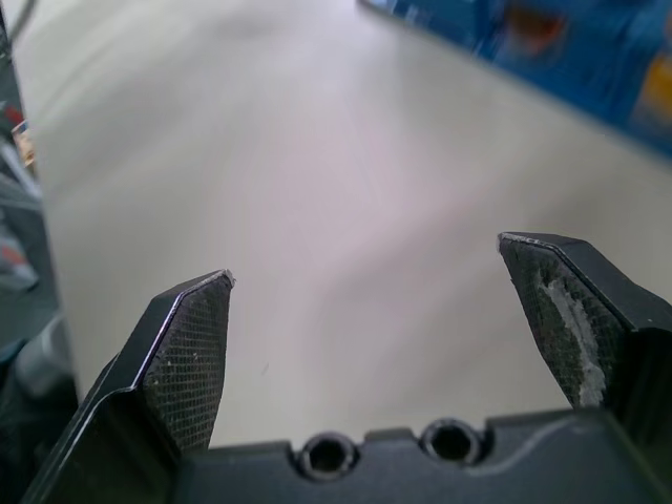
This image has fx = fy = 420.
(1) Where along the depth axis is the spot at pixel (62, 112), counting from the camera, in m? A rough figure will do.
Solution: 0.31
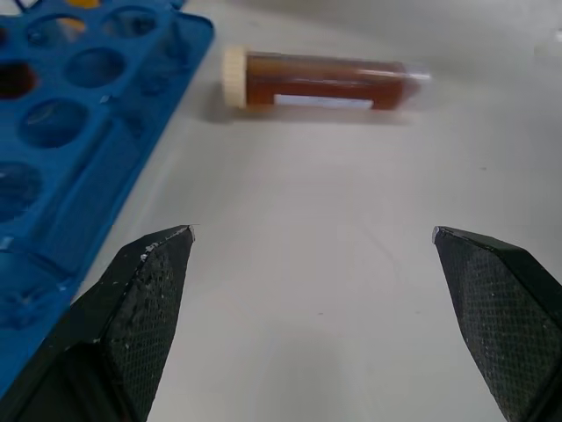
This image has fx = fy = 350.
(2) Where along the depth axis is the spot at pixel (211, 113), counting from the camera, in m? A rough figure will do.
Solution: 0.22
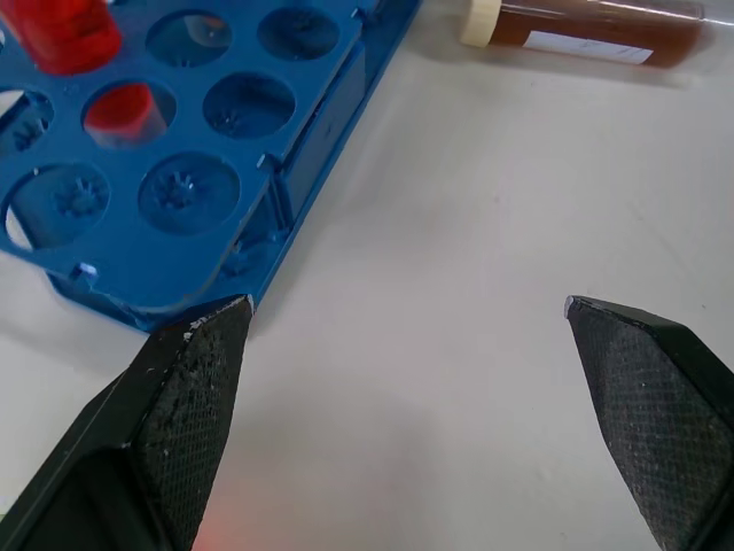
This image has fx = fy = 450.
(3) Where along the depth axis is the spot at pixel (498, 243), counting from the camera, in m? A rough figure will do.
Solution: 0.18
